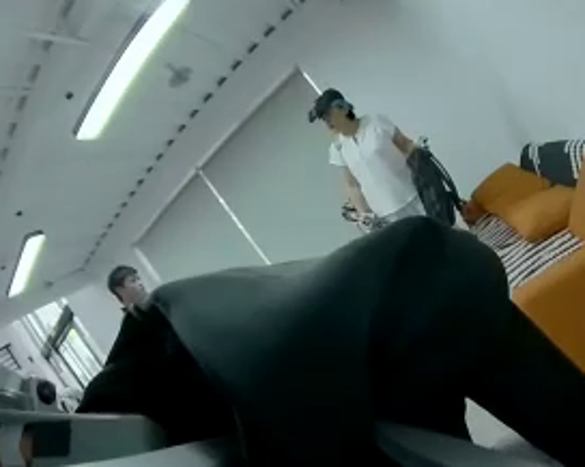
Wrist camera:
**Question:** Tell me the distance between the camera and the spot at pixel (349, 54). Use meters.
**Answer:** 2.87 metres

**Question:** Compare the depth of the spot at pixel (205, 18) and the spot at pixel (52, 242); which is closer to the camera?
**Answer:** the spot at pixel (205, 18)

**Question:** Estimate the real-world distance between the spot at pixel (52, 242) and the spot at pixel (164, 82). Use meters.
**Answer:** 2.40 metres

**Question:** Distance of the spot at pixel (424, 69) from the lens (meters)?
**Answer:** 2.59 metres

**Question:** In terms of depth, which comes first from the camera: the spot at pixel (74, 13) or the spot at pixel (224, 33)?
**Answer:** the spot at pixel (74, 13)

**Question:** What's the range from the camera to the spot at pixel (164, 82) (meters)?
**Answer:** 2.77 metres

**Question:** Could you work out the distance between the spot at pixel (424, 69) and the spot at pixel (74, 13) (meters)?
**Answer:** 2.61 metres

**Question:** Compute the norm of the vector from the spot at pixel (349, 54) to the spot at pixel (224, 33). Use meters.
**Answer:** 1.14 metres

